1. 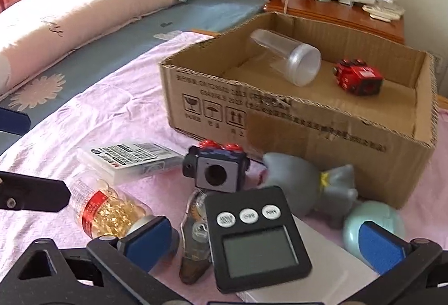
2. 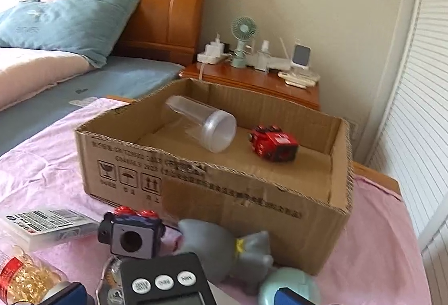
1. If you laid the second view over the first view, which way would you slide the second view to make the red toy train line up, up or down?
up
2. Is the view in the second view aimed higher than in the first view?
yes
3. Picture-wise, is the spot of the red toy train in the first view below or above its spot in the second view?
above
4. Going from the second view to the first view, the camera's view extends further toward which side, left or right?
left
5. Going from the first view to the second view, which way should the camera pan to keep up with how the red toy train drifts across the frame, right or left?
left
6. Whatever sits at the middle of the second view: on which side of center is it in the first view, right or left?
right
